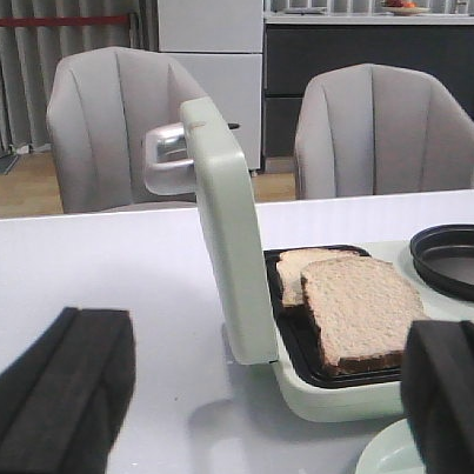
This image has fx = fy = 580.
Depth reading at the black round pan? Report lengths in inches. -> 25.8
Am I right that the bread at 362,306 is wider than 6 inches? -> no
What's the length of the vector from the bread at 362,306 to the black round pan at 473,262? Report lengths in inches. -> 8.6
